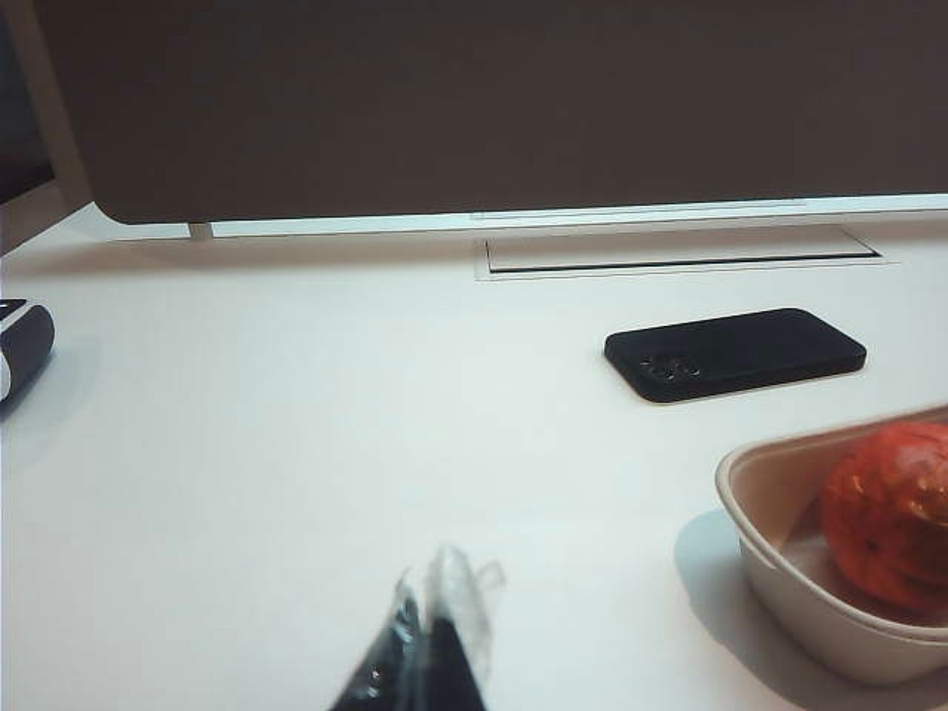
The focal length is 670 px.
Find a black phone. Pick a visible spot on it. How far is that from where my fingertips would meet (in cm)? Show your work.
Where the fingertips would meet: pixel (420, 626), depth ≈ 9.5 cm
Black phone: pixel (683, 362), depth ≈ 45.2 cm
Forward = object depth − fingertip depth = 45.2 − 9.5 = 35.7 cm
Right of the fingertips ≈ 14.2 cm
Down from the fingertips ≈ -3.5 cm
Straight-line distance = √(forward² + right² + down²) = √(35.7² + 14.2² + (-3.5)²) = 38.6 cm
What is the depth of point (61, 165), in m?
0.700
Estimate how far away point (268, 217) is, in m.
0.720
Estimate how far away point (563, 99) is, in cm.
66.4
